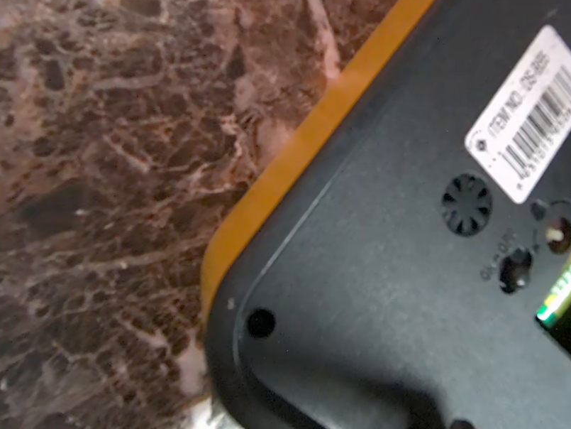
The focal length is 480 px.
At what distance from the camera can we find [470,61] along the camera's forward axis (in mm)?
87

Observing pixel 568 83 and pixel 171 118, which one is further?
pixel 171 118

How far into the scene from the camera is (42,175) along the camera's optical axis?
0.109 m

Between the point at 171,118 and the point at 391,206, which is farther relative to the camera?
the point at 171,118

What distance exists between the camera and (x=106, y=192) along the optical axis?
0.111 m

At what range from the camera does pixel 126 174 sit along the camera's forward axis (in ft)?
0.367

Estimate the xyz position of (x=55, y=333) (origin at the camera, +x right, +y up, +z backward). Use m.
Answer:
(-0.047, -0.023, -0.113)

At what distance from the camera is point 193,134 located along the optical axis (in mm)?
114

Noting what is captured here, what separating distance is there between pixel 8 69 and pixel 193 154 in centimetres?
3.8

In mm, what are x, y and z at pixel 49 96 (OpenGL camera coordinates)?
(-48, 23, -107)

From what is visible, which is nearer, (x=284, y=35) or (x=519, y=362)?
(x=519, y=362)

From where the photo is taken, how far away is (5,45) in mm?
105

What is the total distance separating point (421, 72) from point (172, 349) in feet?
0.263

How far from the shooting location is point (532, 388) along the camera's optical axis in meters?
0.096

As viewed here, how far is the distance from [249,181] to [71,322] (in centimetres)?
4.6

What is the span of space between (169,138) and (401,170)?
0.054 meters

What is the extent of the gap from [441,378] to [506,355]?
0.015 m

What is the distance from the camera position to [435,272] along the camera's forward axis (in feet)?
0.292

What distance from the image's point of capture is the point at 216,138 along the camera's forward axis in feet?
0.376

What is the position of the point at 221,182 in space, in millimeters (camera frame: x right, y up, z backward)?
(-14, 7, -116)
